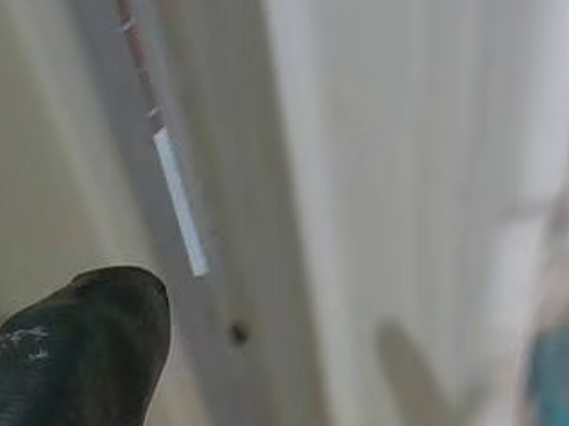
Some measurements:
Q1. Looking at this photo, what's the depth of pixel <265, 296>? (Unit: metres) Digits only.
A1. 0.244

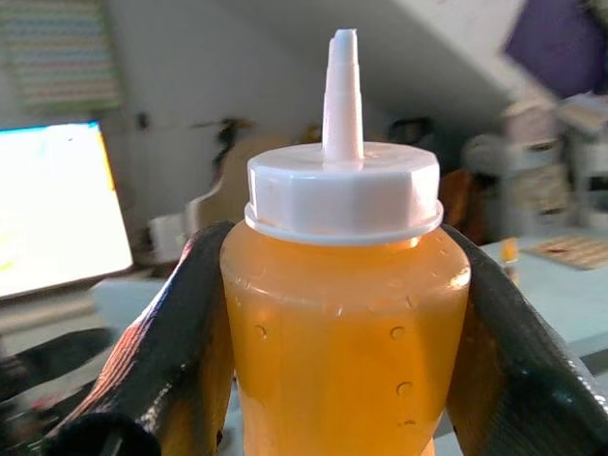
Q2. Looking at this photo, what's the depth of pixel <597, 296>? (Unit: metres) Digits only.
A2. 0.857

